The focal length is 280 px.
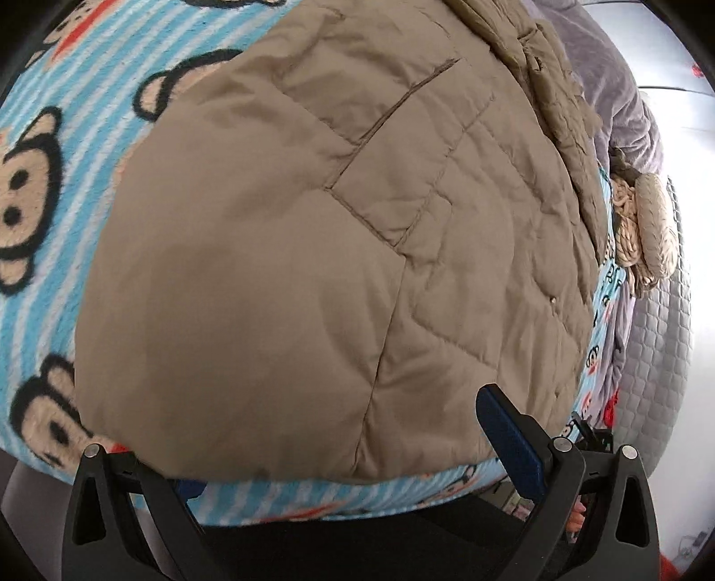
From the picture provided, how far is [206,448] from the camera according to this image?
67 mm

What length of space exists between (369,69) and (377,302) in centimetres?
9.9

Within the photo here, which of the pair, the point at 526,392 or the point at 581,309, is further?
the point at 581,309

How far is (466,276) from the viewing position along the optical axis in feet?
0.392

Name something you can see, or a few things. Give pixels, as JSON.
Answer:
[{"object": "tan quilted jacket", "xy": [277, 267]}]

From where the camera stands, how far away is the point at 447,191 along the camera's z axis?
11.2cm

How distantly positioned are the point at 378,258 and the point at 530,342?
14.9cm

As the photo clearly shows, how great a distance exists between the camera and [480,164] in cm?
12.5

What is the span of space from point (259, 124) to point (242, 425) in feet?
0.300

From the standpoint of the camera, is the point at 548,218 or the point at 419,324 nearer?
the point at 419,324

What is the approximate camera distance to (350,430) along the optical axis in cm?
9.7

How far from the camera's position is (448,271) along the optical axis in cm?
11.3

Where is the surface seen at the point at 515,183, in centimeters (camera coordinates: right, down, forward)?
(10.2, -7.9, 14.6)

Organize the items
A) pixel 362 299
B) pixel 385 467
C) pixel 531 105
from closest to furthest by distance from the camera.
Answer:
1. pixel 362 299
2. pixel 385 467
3. pixel 531 105

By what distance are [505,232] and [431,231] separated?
67 mm

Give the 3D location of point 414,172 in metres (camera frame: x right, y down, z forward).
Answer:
(0.023, -0.054, 0.102)

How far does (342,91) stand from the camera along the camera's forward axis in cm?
8.2

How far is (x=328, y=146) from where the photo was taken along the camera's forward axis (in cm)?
8.1
